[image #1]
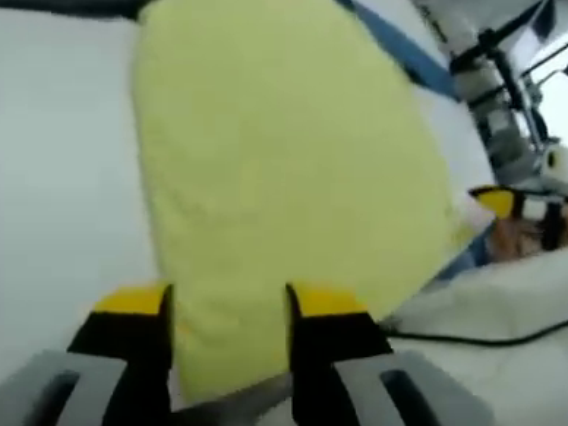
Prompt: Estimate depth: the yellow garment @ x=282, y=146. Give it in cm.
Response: 22.0

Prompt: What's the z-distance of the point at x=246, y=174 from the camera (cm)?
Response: 19.6

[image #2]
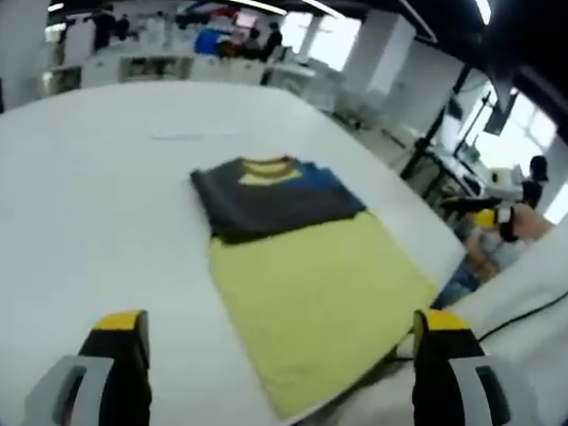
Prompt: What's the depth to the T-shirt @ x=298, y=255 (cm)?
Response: 33.4

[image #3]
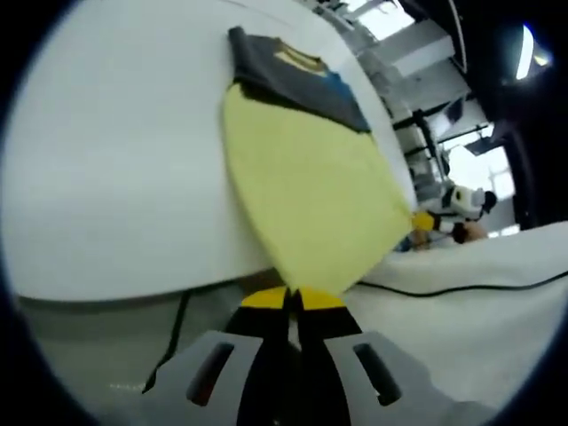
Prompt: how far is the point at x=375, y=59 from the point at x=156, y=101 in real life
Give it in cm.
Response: 366.6

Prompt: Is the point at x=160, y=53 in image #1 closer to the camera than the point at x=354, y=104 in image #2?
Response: yes

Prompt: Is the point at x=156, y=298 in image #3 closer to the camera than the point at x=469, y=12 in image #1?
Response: yes

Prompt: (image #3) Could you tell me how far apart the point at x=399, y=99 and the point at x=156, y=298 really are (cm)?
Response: 528.7

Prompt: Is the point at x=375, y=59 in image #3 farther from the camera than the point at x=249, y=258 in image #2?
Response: yes

